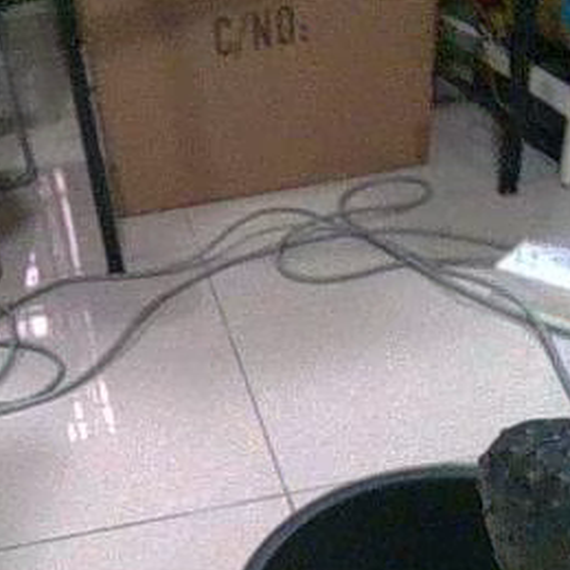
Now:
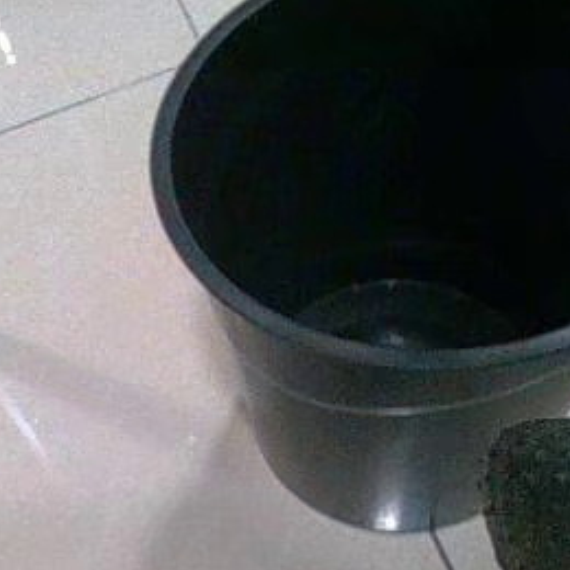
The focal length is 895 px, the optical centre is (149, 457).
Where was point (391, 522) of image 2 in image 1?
out of view
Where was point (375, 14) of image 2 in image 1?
[434, 519]
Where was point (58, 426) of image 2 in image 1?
out of view
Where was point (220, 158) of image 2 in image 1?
out of view
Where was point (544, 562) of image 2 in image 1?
on the gripper
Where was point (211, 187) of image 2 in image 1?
out of view
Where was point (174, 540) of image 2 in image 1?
out of view
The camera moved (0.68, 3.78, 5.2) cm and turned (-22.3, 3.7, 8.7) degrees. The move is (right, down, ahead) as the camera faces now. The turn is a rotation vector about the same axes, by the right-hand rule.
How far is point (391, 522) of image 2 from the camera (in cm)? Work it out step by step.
Match in image 1: out of view, so can't triangulate
Depth: about 57.2 cm
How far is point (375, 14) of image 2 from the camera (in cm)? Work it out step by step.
Match in image 1: (434, 519)
Lens distortion: too large to triangulate
Depth: about 45.4 cm
